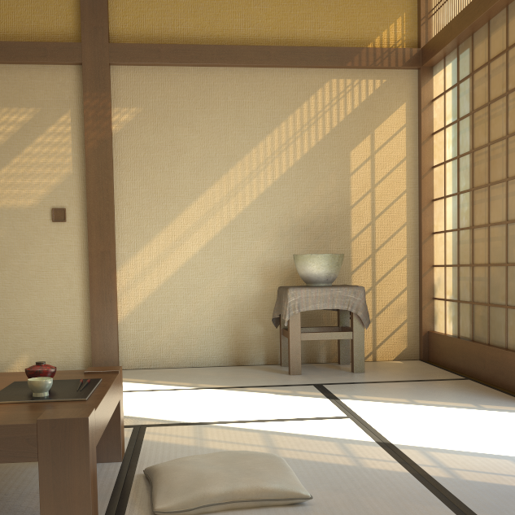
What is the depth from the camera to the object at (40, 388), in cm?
221.0
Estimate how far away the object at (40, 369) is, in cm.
237.5
